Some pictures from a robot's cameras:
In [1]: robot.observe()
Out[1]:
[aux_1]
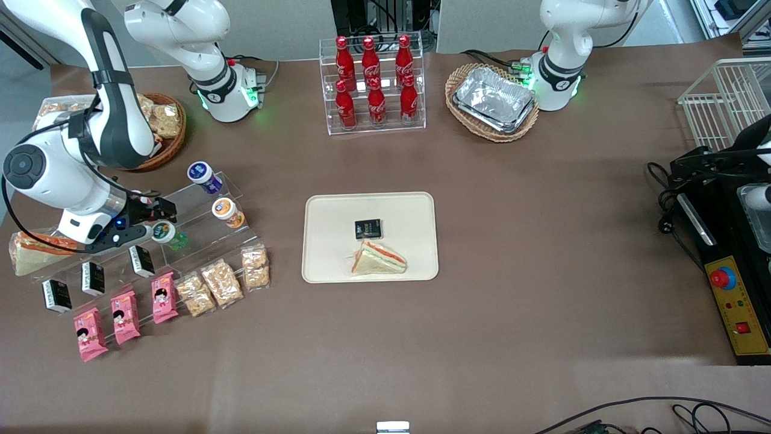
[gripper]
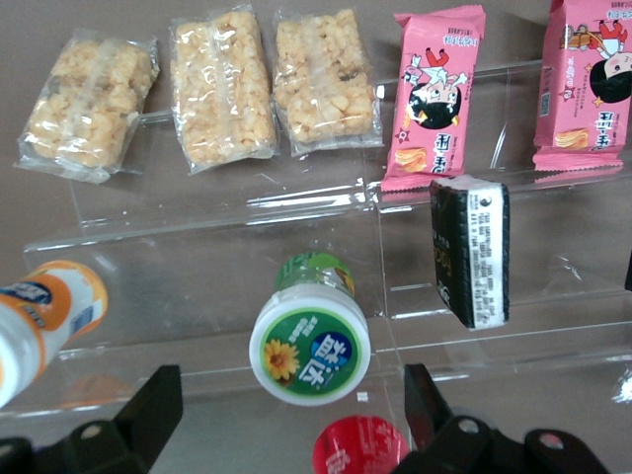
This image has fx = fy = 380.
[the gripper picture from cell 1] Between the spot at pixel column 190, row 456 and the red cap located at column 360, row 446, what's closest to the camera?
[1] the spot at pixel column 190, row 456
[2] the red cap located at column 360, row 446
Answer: [2] the red cap located at column 360, row 446
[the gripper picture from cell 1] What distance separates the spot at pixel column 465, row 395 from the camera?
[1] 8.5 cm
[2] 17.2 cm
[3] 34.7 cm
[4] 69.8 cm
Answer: [3] 34.7 cm
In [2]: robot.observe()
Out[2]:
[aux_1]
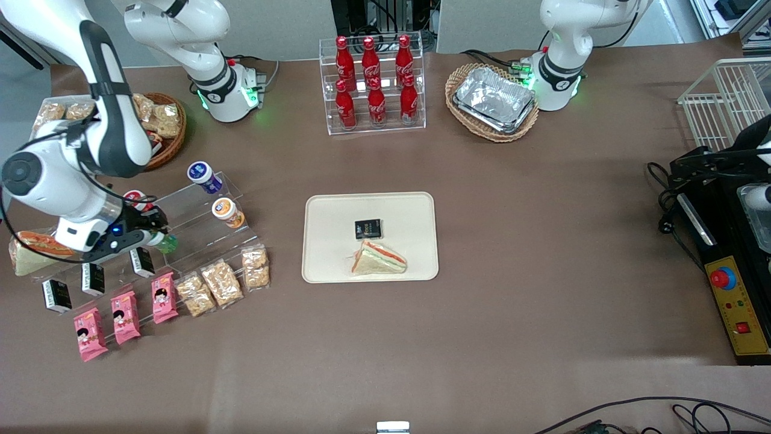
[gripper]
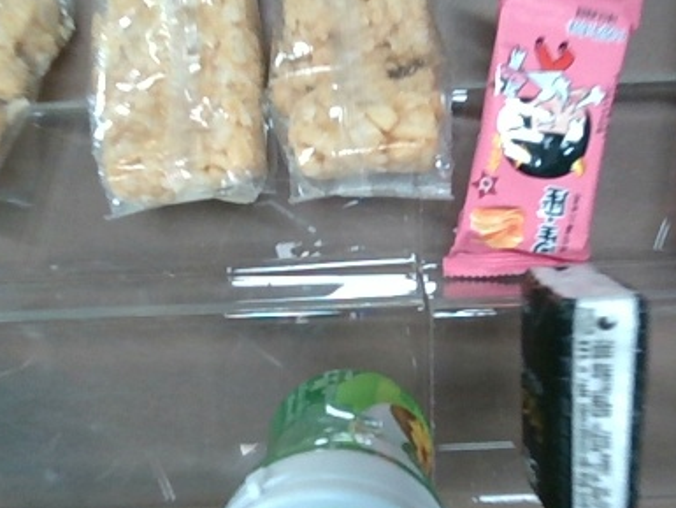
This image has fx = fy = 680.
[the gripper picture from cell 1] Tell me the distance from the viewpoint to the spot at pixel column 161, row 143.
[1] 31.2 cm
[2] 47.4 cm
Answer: [1] 31.2 cm
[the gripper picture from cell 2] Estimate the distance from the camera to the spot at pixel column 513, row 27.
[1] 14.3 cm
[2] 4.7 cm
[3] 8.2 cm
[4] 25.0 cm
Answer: [4] 25.0 cm
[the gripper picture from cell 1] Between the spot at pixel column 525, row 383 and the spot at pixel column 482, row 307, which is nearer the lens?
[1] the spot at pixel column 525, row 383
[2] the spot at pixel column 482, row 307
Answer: [2] the spot at pixel column 482, row 307
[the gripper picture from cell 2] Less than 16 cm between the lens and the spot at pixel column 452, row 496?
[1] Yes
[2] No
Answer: [2] No
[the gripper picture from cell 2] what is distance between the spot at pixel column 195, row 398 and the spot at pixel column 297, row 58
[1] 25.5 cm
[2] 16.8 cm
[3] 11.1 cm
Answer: [2] 16.8 cm
